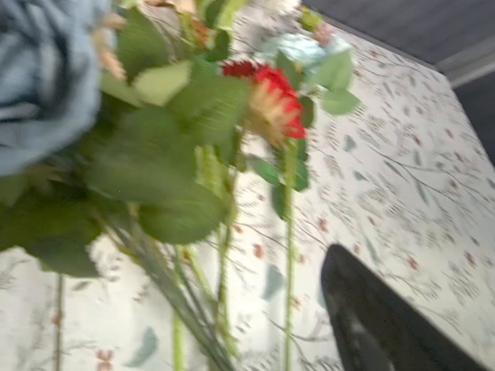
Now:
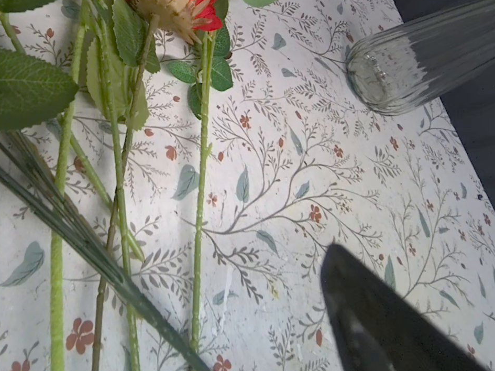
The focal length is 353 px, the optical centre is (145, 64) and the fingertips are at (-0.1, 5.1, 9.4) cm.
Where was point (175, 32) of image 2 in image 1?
[261, 134]
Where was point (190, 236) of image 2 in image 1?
[278, 339]
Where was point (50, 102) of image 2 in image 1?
[206, 221]
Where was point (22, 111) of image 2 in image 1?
[188, 228]
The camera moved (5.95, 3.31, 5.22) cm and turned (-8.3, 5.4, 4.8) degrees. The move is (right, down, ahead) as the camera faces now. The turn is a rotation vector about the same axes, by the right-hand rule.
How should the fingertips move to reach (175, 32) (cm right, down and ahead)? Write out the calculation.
Match in image 1: (261, 134)
Lens distortion: small
With the camera's turn undone = (261, 134) rotated by (8.3, -5.4, -4.8) degrees = (227, 73)
Shift in x = 227 - 175 = 52 px
Pixels from centre = 227 - 145 = 82 px
Depth = (focal length * move right - pixels from centre * move ahead) / shift = (353 * 5.95 - 82 * 5.22) / 52 = (2100.35 - 428.04) / 52 = 1672.31 / 52 = 32.2 cm
Right of the camera: about 2.8 cm
Down from the camera: about -2.7 cm
Offset = (right, down, depth) - fingertips = (2.8, -2.7, 32.2) - (-0.1, 5.1, 9.4) = (2.9, -7.8, 22.8) cm
Would the fingertips close on that exact spot? no
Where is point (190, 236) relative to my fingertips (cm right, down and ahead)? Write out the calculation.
Match in image 1: (278, 339)
Lens distortion: small
With the camera's turn undone = (278, 339) rotated by (8.3, -5.4, -4.8) degrees = (249, 249)
Shift in x = 249 - 190 = 59 px
Pixels from centre = 249 - 145 = 104 px
Depth = (focal length * move right - pixels from centre * move ahead) / shift = (353 * 5.95 - 104 * 5.22) / 59 = (2100.35 - 542.88) / 59 = 1557.47 / 59 = 26.4 cm
Right of the camera: about 3.4 cm
Down from the camera: about 12.0 cm
Offset = (right, down, depth) - fingertips = (3.4, 12.0, 26.4) - (-0.1, 5.1, 9.4) = (3.5, 6.9, 17.0) cm
Would the fingertips close on that exact spot? no
